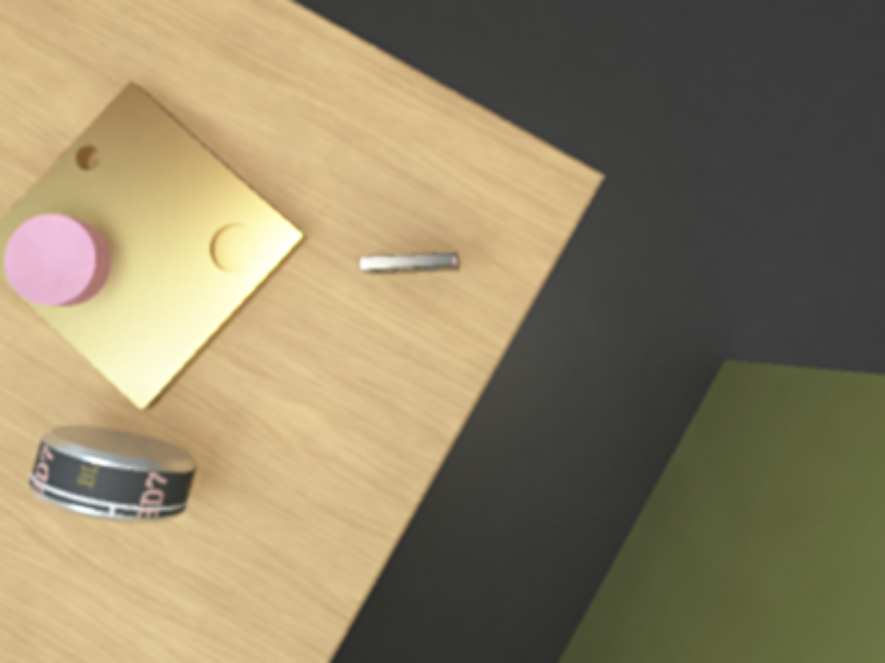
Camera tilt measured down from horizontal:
86 deg
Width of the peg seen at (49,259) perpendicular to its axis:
5.3 cm
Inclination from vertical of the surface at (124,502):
60 deg
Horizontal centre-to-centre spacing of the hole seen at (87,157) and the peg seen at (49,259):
6.4 cm
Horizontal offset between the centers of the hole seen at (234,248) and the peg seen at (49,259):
10.1 cm
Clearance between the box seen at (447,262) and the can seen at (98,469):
14.5 cm
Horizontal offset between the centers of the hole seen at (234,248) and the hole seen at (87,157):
10.5 cm
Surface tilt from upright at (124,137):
90 deg
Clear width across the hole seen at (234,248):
3.0 cm
